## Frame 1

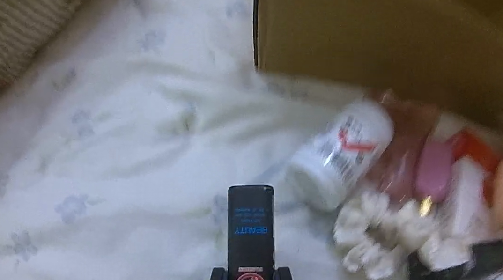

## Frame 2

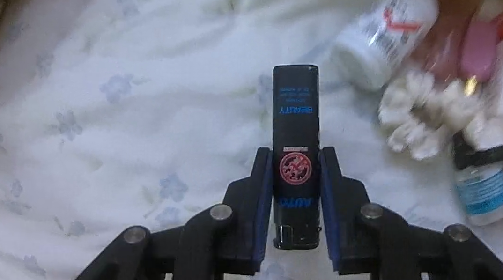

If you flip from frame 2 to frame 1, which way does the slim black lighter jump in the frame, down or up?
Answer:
down
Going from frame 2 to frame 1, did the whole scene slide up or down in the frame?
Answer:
down
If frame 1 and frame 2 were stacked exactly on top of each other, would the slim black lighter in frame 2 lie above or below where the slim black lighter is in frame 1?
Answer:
above
